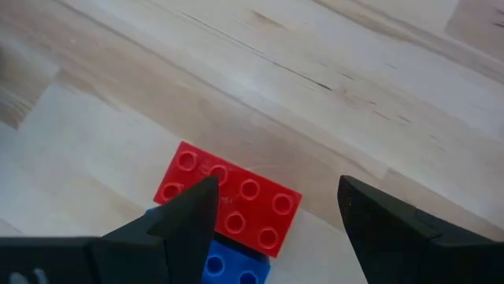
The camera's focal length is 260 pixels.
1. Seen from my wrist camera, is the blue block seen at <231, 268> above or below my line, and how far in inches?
down: 1.4 inches
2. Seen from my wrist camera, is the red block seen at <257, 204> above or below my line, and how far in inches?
down: 0.4 inches
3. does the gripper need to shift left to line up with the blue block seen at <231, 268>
yep
